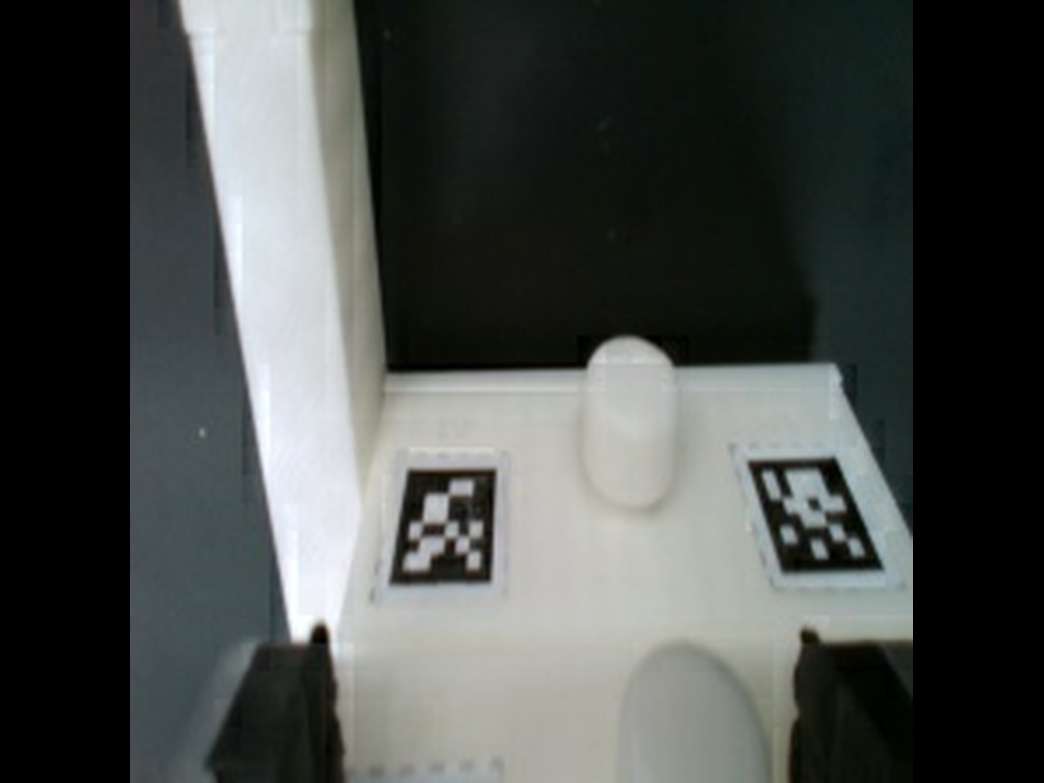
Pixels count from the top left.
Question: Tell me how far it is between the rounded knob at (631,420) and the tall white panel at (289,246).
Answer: 6.8 centimeters

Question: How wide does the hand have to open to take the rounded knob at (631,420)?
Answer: 2.0 centimeters

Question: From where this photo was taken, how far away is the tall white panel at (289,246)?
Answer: 9.9 centimeters

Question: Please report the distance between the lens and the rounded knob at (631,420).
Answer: 11.2 centimeters

